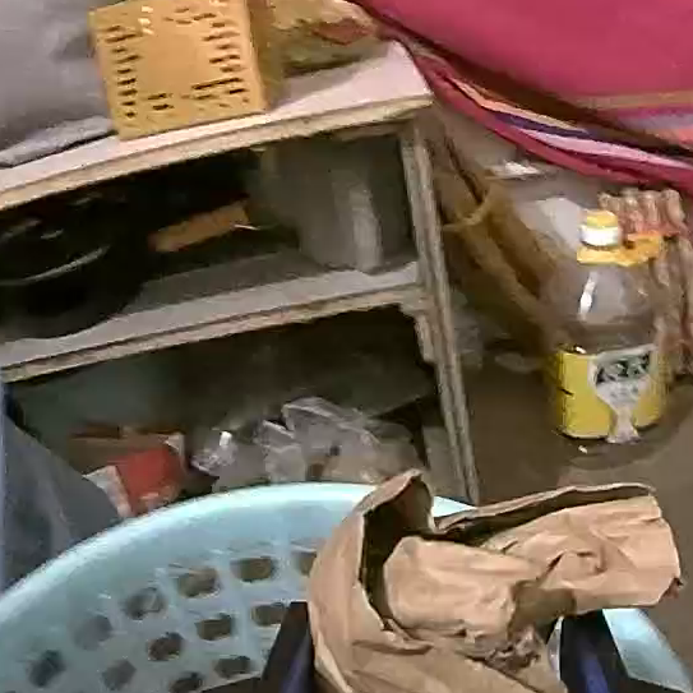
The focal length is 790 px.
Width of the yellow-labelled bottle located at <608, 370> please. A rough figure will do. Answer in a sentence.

Side to side, the width of the yellow-labelled bottle located at <608, 370> is about 5 inches.

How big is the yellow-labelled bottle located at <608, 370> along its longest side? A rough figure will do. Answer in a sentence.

The longest visible dimension of the yellow-labelled bottle located at <608, 370> is 12 inches.

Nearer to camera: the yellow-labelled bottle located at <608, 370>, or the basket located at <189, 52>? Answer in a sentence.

The nearer to the camera, of the yellow-labelled bottle located at <608, 370> and the basket located at <189, 52>, is the basket.

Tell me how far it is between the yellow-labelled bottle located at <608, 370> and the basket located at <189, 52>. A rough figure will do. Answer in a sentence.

The segment joining the yellow-labelled bottle located at <608, 370> and the basket located at <189, 52> has a length of 25 inches.

